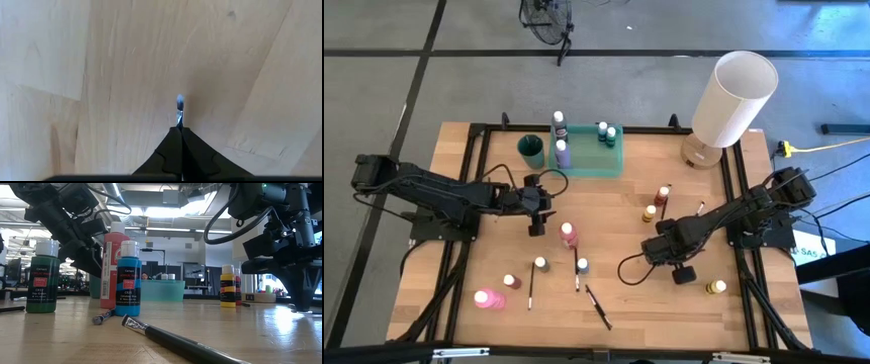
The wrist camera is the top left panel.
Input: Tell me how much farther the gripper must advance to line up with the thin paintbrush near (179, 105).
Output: 0.7 centimetres
